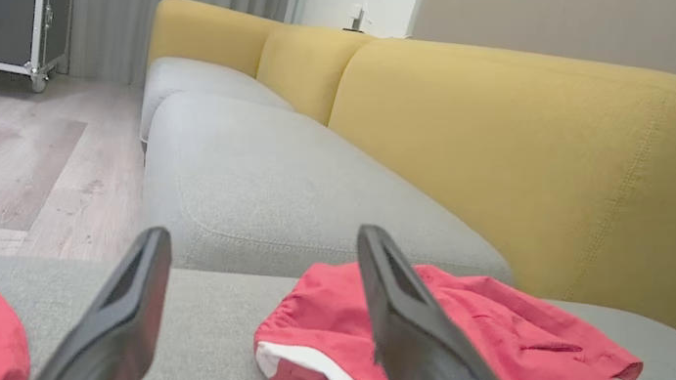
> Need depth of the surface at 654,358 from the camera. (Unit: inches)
About 20.5 in
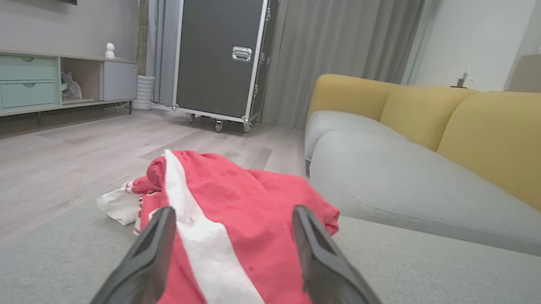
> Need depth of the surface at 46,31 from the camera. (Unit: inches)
About 83.6 in
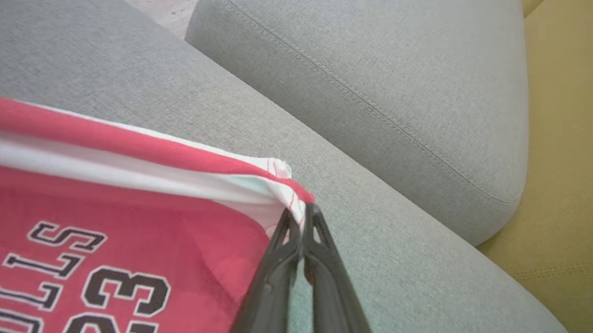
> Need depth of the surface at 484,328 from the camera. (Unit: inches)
About 6.9 in
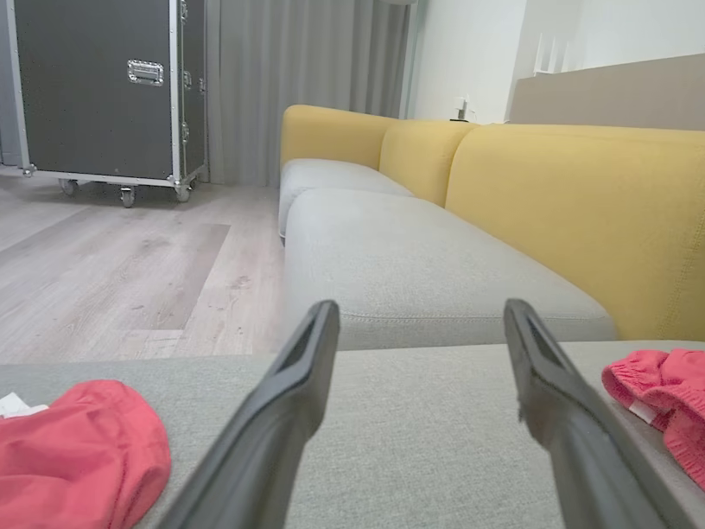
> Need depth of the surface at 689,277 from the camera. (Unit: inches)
About 25.3 in
